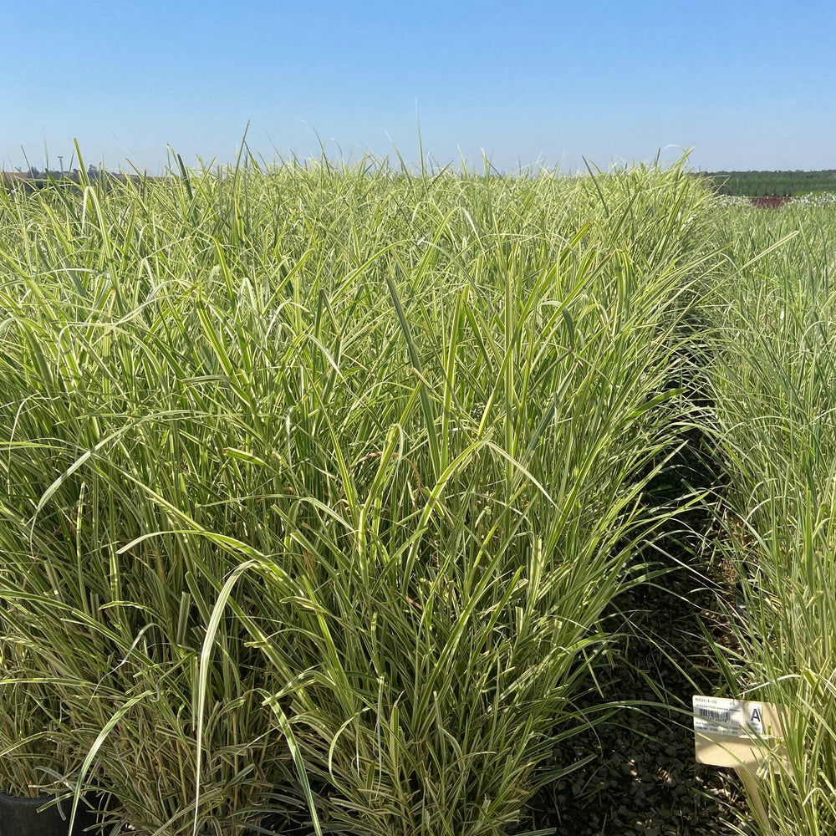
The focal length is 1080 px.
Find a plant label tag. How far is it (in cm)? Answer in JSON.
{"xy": [738, 734], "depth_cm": 123.9}
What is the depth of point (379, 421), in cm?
124.2
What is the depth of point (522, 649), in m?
1.141
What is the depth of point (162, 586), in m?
1.145
